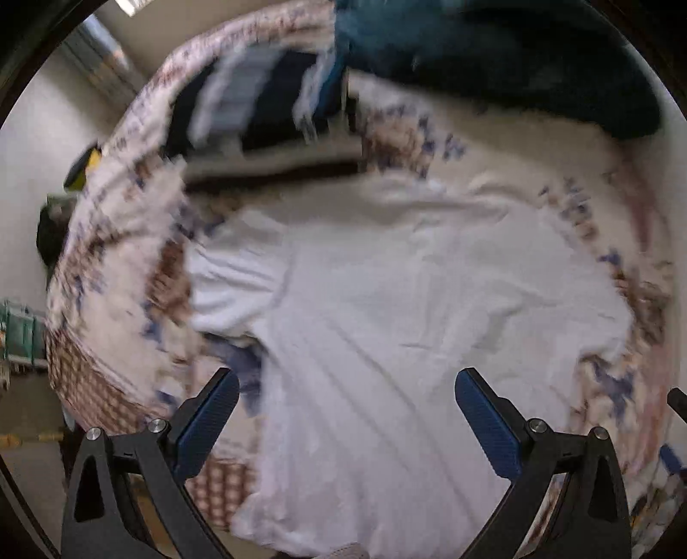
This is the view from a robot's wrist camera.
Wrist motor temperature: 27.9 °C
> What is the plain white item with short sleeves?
A white T-shirt
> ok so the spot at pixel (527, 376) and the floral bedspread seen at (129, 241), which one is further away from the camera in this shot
floral bedspread seen at (129, 241)
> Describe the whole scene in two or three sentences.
A white shirt is spread out on a bed with a floral-patterned cover. A striped folded cloth and a dark teal item lie at the far side of the bed. Two gripper fingers with blue pads reach in from the bottom of the view.
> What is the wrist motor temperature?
27.9 °C
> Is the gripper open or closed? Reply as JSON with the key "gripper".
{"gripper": "open"}
